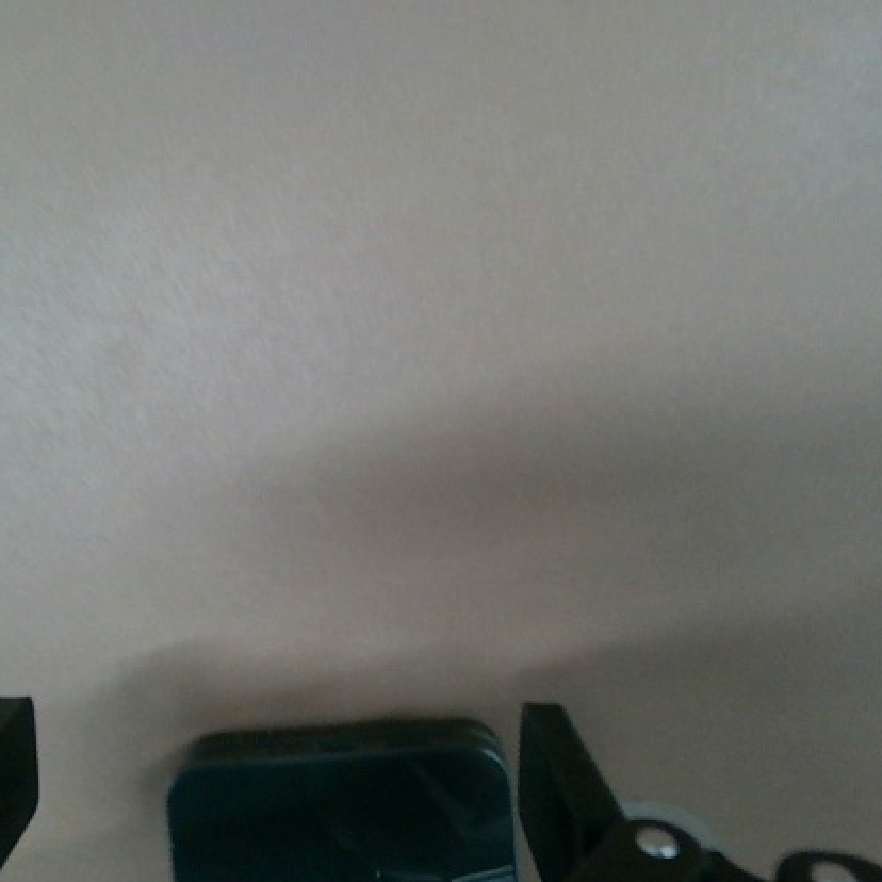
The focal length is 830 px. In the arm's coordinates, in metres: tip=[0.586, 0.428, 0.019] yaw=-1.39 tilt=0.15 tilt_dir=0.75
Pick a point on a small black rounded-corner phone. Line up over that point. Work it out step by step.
Small black rounded-corner phone: pixel (373, 825)
Spot straight below the gripper: (299, 687)
Gap right in the image ≈ 0.017 m
Gap up in the image ≈ -0.024 m
Image right, in the arm's axes = (cos(yaw), sin(yaw)) = (cos(-1.39), sin(-1.39)) = (0.180, -0.984)
Image up, in the arm's axes = (-sin(yaw), cos(yaw)) = (0.984, 0.180)
Move = gap right × image right + gap up × image up = 0.017 × (0.180, -0.984) + (-0.024) × (0.984, 0.180) = (-0.021, -0.021) m
Target = tip + move = (0.586, 0.428) + (-0.021, -0.021) = (0.565, 0.407) m
Distance to move = √((-0.021)² + (-0.021)²) = 0.030 m
Lined up to begin with (within 0.02 m)? 0.030 ≥ 0.02, so no
